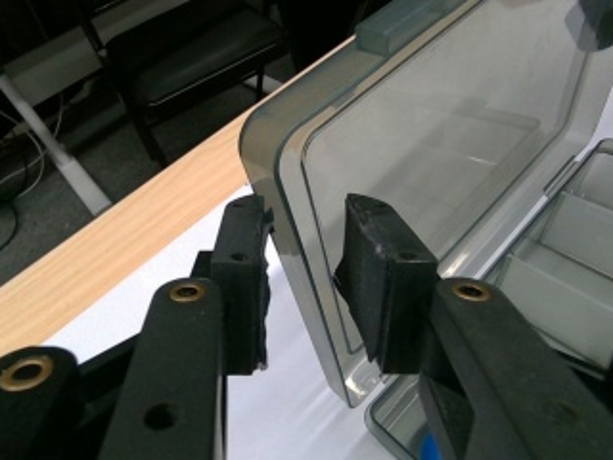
<question>Estimate depth: point 89,349.
(A) 24.4 centimeters
(B) 17.1 centimeters</question>
<answer>(A)</answer>
<question>Guess how far point 217,114 is from the lens.
(A) 155.4 centimeters
(B) 242.8 centimeters</question>
<answer>(A)</answer>
<question>Guess how far point 313,351 is from the lens.
(A) 5.2 centimeters
(B) 22.3 centimeters
(C) 10.7 centimeters
(D) 2.5 centimeters</question>
<answer>(B)</answer>
<question>Along the viewing direction, how far away is point 140,60?
(A) 96.1 centimeters
(B) 58.3 centimeters
(C) 35.4 centimeters
(D) 21.4 centimeters</question>
<answer>(A)</answer>
